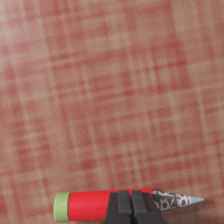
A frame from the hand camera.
line length the marker at (99, 200) to pixel (200, 57) = 10.6 centimetres
line length pixel (28, 116) to pixel (191, 2) = 12.3 centimetres
line length pixel (38, 200) to pixel (24, 87) = 7.2 centimetres
line length pixel (192, 73) to pixel (139, 19) = 4.7 centimetres
